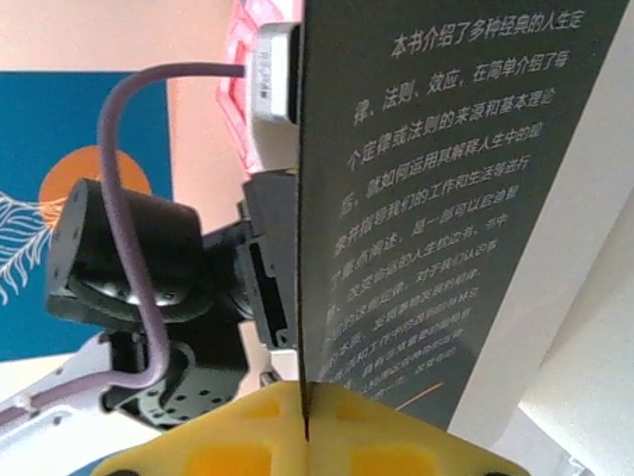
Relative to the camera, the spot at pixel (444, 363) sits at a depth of 6.9 in.
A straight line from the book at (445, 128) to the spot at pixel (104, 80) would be 30.6 in long.
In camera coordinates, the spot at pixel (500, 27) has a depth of 4.0 in.
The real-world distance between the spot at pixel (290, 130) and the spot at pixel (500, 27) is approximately 5.4 in.
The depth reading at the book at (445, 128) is 4.2 in.
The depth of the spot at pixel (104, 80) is 30.6 in.
